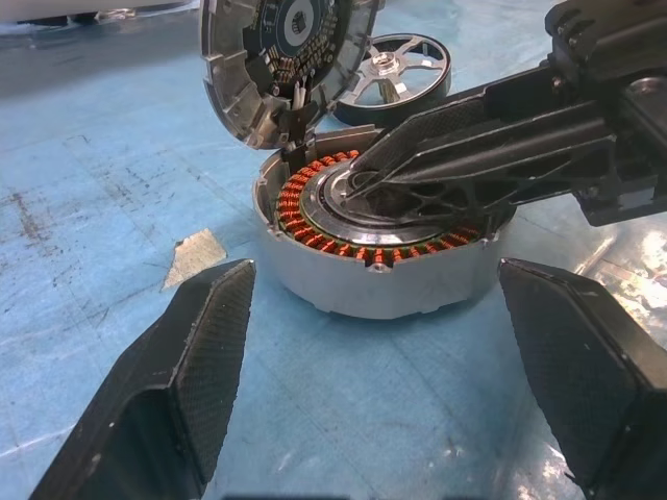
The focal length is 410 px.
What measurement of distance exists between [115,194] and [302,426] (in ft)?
0.535

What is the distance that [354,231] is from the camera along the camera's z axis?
13.2 cm

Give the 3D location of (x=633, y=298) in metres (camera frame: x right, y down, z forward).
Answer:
(0.106, 0.017, 0.144)

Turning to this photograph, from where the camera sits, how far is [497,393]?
120 mm

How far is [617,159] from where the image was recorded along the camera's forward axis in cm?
10.4

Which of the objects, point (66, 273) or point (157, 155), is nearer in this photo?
point (66, 273)

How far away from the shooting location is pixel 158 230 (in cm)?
18.6

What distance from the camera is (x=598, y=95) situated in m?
0.101

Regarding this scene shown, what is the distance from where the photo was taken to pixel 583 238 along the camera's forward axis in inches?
6.71

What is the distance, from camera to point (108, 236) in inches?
7.25

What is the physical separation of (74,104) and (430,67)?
0.263 m

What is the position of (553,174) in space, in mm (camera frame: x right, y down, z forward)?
(57, -20, 106)

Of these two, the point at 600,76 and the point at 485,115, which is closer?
the point at 600,76

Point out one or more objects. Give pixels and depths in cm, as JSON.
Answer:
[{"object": "motor housing", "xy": [377, 249], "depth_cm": 12.6}, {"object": "lid", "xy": [287, 57], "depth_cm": 14.8}]

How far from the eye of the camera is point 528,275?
0.089m

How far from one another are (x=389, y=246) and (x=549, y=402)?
61 mm

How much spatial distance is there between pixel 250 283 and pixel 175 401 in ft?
0.145

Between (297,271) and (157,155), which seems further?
(157,155)
